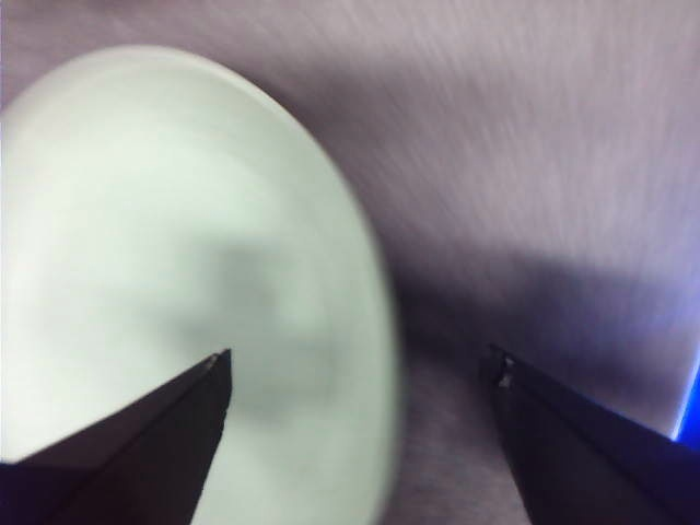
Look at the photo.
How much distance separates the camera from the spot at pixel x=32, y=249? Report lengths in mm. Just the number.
210
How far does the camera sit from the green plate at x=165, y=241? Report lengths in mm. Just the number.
184
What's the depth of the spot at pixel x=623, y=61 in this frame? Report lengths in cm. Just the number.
13.0
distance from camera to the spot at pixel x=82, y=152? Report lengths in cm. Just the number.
19.7
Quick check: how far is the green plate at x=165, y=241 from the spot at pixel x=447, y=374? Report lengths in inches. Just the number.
4.4
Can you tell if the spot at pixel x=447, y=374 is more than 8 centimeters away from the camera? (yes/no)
yes
